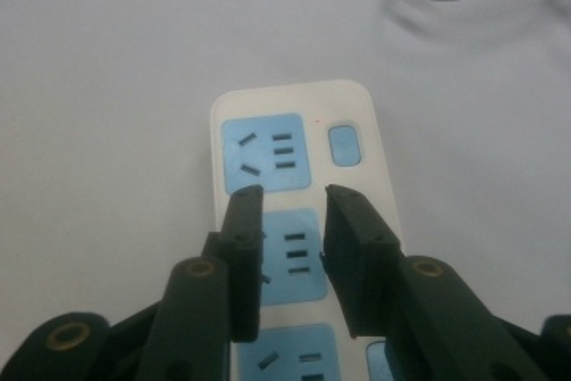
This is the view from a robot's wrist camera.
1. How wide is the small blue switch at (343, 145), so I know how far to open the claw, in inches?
0.4 in.
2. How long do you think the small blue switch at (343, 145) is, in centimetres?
1.8 cm.
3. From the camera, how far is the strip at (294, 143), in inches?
5.6 in.
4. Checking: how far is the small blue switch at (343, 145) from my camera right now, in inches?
5.6 in.
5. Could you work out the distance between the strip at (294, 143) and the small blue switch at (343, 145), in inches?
0.8 in.
